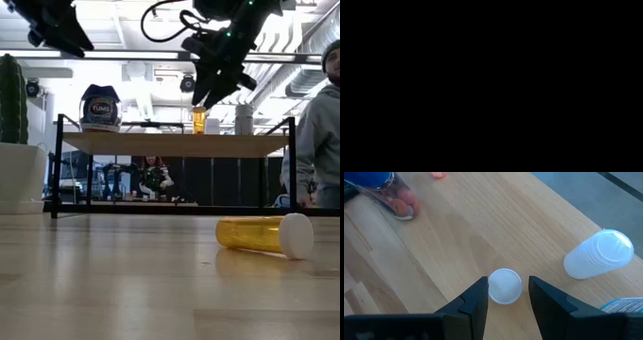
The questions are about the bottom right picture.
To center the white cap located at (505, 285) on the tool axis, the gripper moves 4 mm to the left and 3 mm down.
